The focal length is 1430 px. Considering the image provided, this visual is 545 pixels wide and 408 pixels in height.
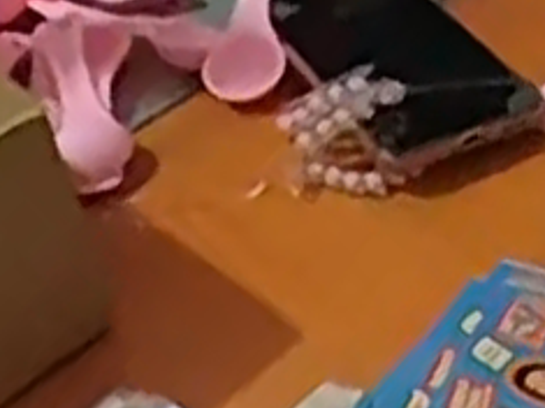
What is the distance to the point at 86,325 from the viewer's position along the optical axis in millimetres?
553

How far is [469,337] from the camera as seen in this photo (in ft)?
1.585

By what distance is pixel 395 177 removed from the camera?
0.580m

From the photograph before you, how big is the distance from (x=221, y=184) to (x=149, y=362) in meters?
0.092

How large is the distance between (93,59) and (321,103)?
0.409 ft

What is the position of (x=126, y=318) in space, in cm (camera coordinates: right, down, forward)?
(-5.5, 4.4, 55.0)

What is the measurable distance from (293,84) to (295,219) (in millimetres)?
80

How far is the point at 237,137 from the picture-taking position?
2.031 ft

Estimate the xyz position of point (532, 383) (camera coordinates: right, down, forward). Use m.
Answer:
(0.085, 0.059, 0.463)

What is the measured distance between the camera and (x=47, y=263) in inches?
21.60

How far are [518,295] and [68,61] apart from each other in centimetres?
25.3

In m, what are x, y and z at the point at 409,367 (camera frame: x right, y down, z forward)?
(0.046, 0.055, 0.475)

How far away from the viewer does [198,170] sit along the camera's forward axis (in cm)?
61.0

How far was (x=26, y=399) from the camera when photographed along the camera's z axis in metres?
0.546

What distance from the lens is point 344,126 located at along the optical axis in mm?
583

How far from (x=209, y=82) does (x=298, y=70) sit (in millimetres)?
40

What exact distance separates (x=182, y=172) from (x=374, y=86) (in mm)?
91

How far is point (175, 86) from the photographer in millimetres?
648
